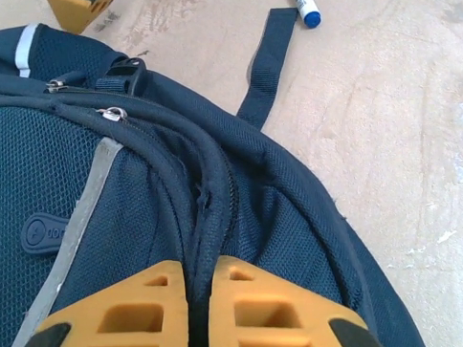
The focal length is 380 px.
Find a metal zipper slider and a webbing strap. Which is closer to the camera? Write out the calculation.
Metal zipper slider: at (115, 114), depth ≈ 13.9 cm
Webbing strap: at (268, 61), depth ≈ 28.7 cm
Comparison: 13.9 < 28.7
Answer: metal zipper slider
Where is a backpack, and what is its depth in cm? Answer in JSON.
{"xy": [57, 168], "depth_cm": 13.7}
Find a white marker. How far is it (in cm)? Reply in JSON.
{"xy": [308, 10], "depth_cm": 29.5}
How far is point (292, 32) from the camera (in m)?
0.302
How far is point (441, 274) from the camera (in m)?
0.187
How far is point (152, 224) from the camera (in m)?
0.120
